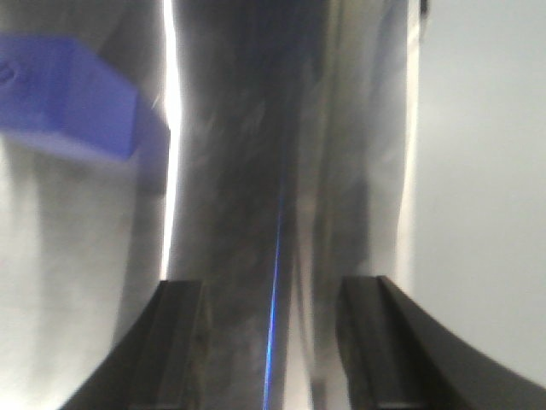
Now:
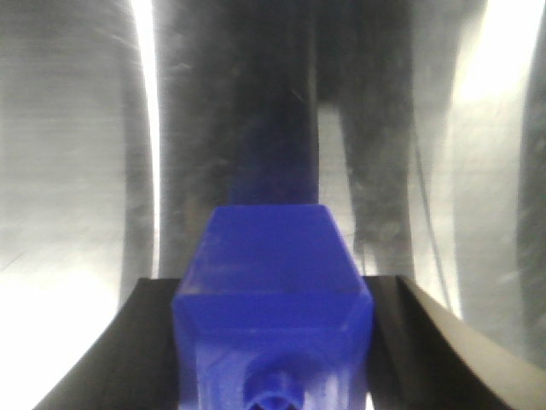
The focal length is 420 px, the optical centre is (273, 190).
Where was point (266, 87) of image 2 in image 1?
[78, 25]
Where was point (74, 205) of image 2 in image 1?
out of view
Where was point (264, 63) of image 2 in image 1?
[79, 12]
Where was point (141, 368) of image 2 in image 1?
on the gripper
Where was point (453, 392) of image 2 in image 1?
on the gripper
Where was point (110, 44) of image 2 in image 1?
out of view
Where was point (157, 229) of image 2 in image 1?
out of view
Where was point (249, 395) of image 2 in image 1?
out of view
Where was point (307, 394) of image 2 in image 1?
out of view
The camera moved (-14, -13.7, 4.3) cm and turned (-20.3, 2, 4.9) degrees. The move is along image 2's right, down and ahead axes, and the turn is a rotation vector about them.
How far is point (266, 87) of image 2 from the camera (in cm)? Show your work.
Match in image 1: (78, 25)
Lens distortion: small
Without the rotation = (78, 25) rotated by (20.3, -2, -4.9) degrees = (-14, -166)
Disparity in x = -14 − 266 = -280 px
Pixels from centre = -14 − 273 = -287 px
Depth = (focal length × move right − pixels from centre × move ahead) ÷ disparity = (420 × (-14) − (-287) × 4.3) ÷ (-280) = (-5880 − (-1234.1)) ÷ (-280) = -4645.9 ÷ (-280) = 16.6 cm
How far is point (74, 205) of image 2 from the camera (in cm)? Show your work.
Match in image 1: out of view, so can't triangulate
Estimated depth ≈ 18.1 cm
